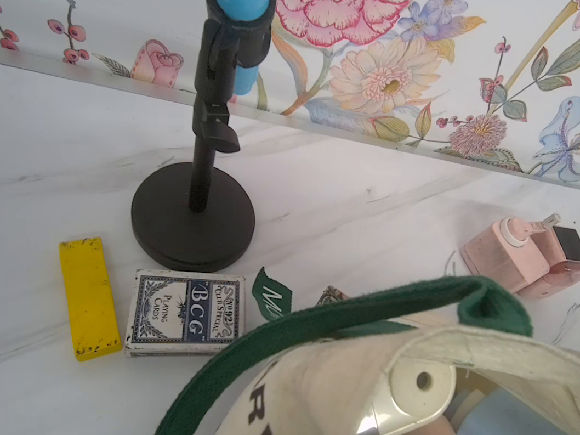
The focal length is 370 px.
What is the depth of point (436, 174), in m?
0.528
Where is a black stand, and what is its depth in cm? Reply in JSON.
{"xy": [194, 231], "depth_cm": 33.7}
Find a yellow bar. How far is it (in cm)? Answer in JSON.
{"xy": [87, 288], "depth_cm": 28.9}
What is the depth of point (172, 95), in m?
0.426
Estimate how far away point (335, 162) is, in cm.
46.0
